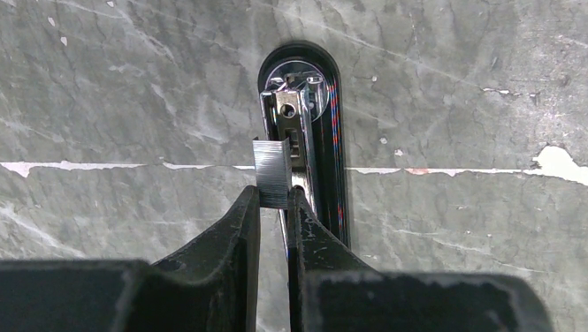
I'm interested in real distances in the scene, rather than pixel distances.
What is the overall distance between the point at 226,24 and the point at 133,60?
0.176 feet

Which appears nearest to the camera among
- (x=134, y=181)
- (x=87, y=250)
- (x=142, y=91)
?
(x=142, y=91)

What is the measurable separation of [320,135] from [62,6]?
14.4 centimetres

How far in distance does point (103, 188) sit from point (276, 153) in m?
0.134

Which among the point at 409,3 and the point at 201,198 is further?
the point at 201,198

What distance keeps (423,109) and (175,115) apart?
0.395 feet

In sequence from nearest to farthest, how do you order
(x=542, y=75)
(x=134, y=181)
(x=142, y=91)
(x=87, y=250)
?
(x=542, y=75), (x=142, y=91), (x=134, y=181), (x=87, y=250)

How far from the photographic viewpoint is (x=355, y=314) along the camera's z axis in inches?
1.27

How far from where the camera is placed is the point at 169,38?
0.589 feet

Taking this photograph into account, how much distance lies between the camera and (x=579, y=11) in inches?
5.51

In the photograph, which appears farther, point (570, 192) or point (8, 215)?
point (8, 215)

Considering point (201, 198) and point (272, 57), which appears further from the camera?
point (201, 198)

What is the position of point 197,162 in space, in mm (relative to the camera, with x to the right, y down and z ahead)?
(-51, -2, 202)

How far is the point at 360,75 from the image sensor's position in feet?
0.547

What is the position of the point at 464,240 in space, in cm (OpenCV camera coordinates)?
(8.3, 3.6, 18.6)

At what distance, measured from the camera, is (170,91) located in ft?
0.623

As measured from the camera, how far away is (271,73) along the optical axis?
16.1cm

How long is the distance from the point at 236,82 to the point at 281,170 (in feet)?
0.197

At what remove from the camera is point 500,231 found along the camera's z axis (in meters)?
0.180

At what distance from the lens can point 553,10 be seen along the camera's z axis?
0.142 m

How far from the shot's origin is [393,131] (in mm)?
173

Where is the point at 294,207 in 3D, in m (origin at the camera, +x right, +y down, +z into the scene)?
(0.000, 0.013, 0.119)

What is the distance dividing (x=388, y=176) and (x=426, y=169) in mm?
18
